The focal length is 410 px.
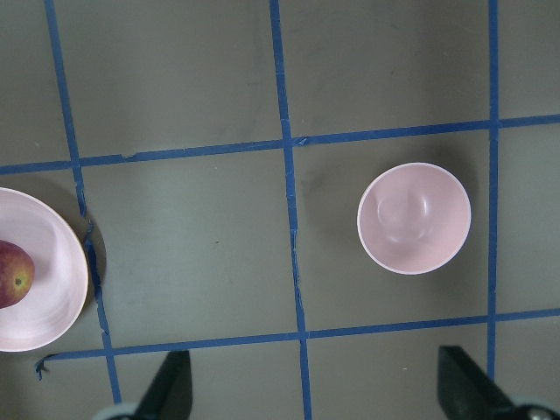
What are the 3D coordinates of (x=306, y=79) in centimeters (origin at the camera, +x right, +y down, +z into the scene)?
(2.8, -14.7, 45.2)

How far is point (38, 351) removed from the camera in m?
0.509

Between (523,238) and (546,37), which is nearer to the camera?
(546,37)

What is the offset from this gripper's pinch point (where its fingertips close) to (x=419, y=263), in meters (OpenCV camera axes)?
(0.140, 0.000, 0.287)

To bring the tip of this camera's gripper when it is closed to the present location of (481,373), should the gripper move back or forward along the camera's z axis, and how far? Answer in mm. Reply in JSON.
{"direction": "back", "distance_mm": 36}

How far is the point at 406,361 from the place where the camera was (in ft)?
1.696

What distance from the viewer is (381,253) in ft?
1.485

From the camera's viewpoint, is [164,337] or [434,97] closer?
[434,97]

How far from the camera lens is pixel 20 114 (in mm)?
456

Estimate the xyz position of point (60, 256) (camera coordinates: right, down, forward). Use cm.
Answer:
(-26.2, 5.4, 48.2)

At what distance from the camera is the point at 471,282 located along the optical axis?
49.9 centimetres

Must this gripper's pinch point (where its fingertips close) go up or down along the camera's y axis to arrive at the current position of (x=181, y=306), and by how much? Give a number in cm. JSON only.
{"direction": "down", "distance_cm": 5.9}

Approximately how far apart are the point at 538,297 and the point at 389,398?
22.6 cm

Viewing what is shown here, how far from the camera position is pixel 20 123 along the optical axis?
45.8 cm

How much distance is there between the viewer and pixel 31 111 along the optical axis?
0.456 metres

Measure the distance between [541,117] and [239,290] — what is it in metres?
0.404

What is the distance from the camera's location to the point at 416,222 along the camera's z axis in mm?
477

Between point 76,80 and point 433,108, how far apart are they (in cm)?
40.1

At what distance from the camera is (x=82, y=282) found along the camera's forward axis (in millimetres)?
472

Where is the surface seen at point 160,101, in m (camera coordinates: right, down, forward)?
(-0.135, -0.124, 0.455)

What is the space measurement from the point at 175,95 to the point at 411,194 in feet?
0.957

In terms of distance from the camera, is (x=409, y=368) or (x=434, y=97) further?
(x=409, y=368)

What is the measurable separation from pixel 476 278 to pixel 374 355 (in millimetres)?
159

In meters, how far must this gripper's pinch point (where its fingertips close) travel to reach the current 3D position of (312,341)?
0.367

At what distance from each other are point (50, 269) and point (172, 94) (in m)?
0.255
